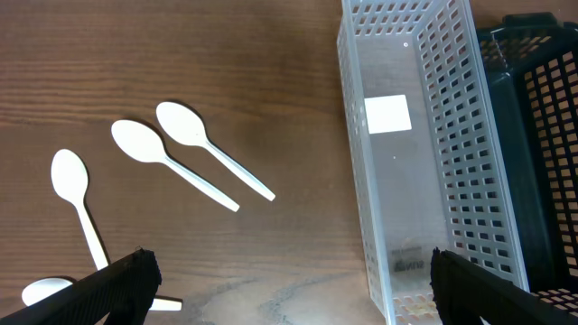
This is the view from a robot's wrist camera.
Would a small leftward shift of the gripper, as seen by the wrist camera, take it away from or toward the white plastic spoon near (41, 289)? -> toward
Say someone nudges the white plastic spoon near (41, 289) straight away from the middle of the picture. Would it slide right or left? -> left
Which side of the image, left or right, is farther from the white basket near (434, 203)? -> left
